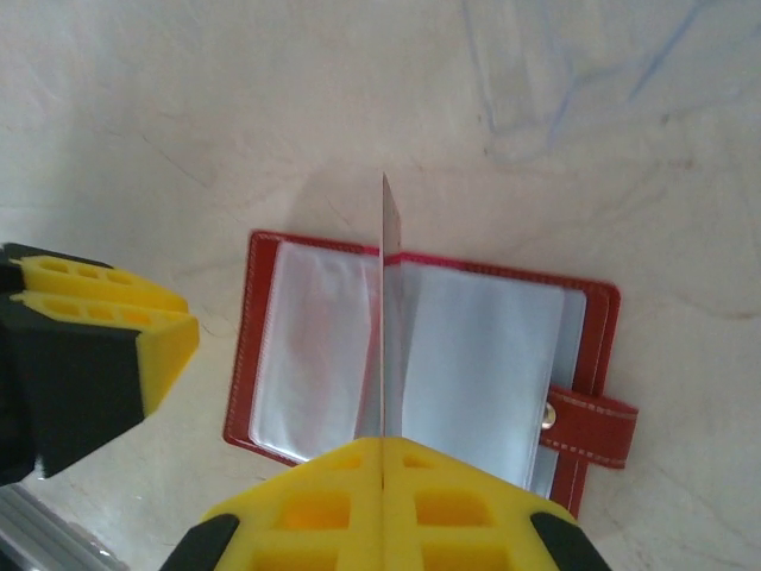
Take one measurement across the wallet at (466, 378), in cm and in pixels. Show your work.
True size ~ 16.6 cm
Endpoints: (238, 342), (625, 403)
Size in the image = sqrt((625 - 238)**2 + (403 - 342)**2) = 392 px
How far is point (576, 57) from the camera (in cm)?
17.3
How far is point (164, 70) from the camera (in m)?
0.250
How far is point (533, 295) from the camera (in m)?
0.170
